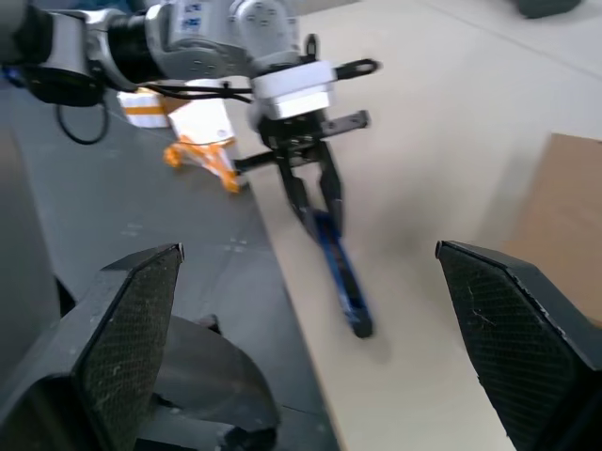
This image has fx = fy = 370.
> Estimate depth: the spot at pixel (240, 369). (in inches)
19.3 inches.
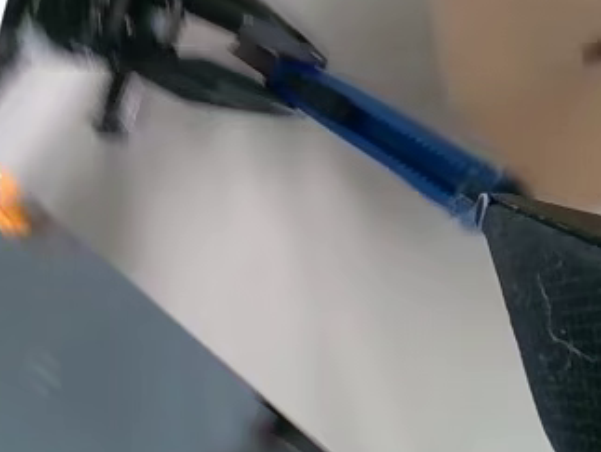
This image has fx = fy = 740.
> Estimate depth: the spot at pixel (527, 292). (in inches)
3.7 inches.
